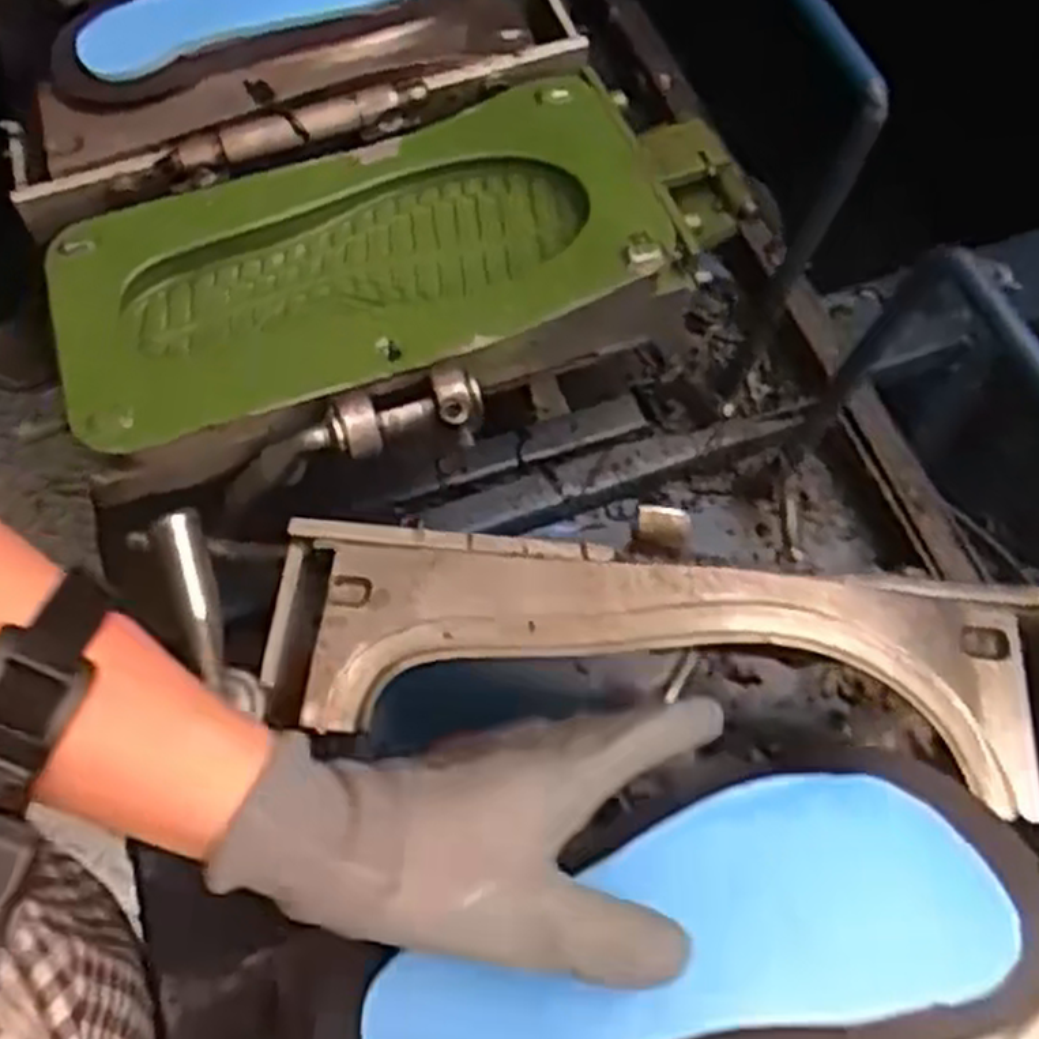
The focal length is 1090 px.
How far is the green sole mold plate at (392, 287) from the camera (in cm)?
61.6
